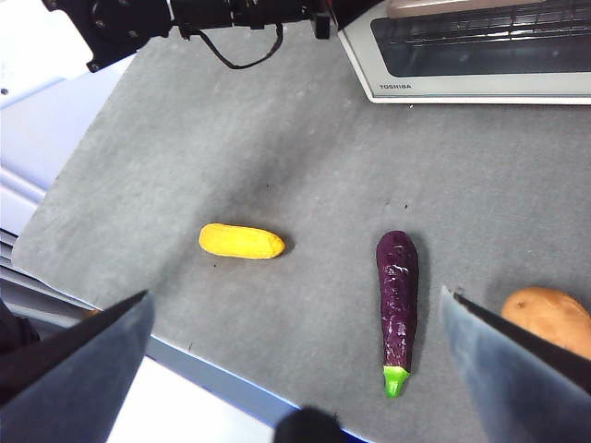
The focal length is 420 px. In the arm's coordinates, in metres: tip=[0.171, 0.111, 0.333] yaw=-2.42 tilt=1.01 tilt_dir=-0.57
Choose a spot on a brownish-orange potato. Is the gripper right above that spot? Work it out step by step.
Brownish-orange potato: at (545, 311)
Going straight down, the gripper lands at: (438, 426)
Gap right in the picture ~ 0.104 m
Gap up in the picture ~ 0.073 m
Picture right, in the arm's axes = (cos(yaw), sin(yaw)) = (cos(-2.42), sin(-2.42)) = (-0.751, -0.661)
Picture up, in the arm's axes = (-sin(yaw), cos(yaw)) = (0.661, -0.751)
Move = gap right * picture right + gap up * picture up = 0.104 * (-0.751, -0.661) + 0.073 * (0.661, -0.751) = (-0.030, -0.124) m
Goal = tip + move = (0.171, 0.111) + (-0.030, -0.124) = (0.141, -0.013) m
Length of the move = sqrt((-0.030)**2 + (-0.124)**2) = 0.128 m
Lined up (within 0.02 m)? 0.128 >= 0.02, so no
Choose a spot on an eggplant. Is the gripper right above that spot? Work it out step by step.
Eggplant: at (397, 256)
Going straight down, the gripper lands at: (438, 426)
Gap right in the picture ~ -0.010 m
Gap up in the picture ~ 0.155 m
Picture right, in the arm's axes = (cos(yaw), sin(yaw)) = (cos(-2.42), sin(-2.42)) = (-0.751, -0.661)
Picture up, in the arm's axes = (-sin(yaw), cos(yaw)) = (0.661, -0.751)
Move = gap right * picture right + gap up * picture up = -0.010 * (-0.751, -0.661) + 0.155 * (0.661, -0.751) = (0.110, -0.110) m
Goal = tip + move = (0.171, 0.111) + (0.110, -0.110) = (0.281, 0.001) m
Length of the move = sqrt(0.110**2 + (-0.110)**2) = 0.156 m
Lined up (within 0.02 m)? 0.156 >= 0.02, so no
